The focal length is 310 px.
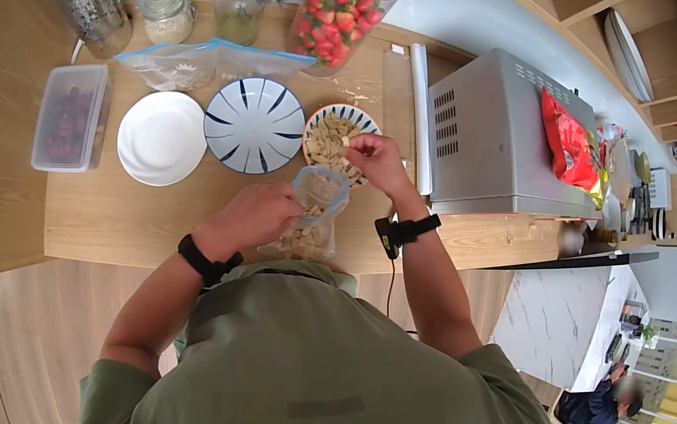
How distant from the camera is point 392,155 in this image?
48.4 cm

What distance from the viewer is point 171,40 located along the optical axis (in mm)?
489

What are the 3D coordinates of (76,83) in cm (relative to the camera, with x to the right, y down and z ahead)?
(-56.2, -28.7, 45.0)

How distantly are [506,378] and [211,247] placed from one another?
0.386m

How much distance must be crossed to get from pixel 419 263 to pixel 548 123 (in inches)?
14.77

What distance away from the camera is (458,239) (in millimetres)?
759

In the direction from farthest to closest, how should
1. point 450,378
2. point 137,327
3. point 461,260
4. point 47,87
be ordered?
point 461,260 > point 47,87 > point 137,327 > point 450,378

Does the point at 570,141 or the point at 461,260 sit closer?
the point at 570,141

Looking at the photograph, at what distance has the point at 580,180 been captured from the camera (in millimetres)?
479

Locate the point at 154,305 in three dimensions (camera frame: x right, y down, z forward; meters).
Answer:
(-0.218, 0.115, 0.313)

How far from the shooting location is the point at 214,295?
0.415 metres

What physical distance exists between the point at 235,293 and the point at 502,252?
0.767 metres

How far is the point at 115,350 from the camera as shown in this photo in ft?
0.938

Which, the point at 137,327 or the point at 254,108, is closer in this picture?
the point at 137,327

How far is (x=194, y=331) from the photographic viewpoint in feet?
1.209

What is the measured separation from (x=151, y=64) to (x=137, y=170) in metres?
0.206

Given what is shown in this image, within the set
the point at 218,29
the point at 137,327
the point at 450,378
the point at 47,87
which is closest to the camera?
the point at 450,378

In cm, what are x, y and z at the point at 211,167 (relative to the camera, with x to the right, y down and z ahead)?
(-23.6, -8.4, 54.3)

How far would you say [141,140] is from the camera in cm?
50.1

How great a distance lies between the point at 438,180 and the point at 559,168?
0.285 metres

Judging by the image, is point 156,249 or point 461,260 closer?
point 156,249

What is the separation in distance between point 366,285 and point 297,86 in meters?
1.224

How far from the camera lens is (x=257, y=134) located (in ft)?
1.957
